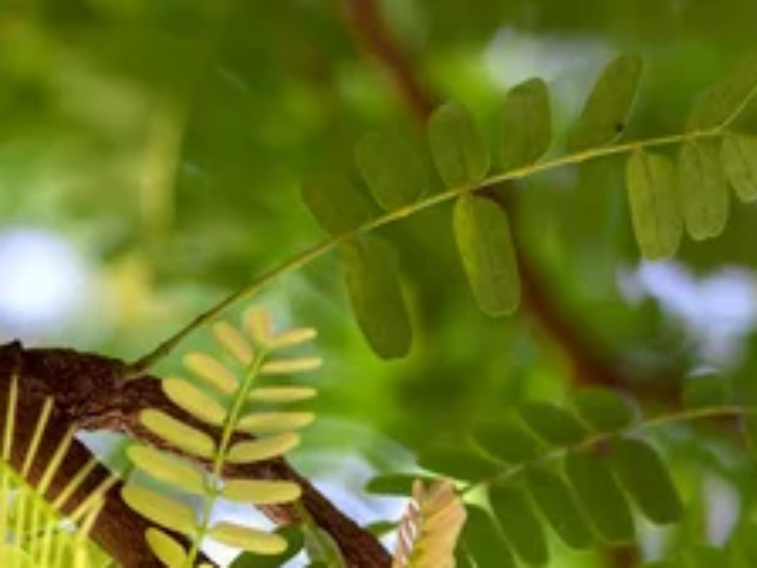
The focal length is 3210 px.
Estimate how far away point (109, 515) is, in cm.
42.7
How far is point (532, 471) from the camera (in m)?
0.523
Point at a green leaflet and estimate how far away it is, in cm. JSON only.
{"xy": [488, 255], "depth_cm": 45.5}
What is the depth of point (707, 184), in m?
0.450
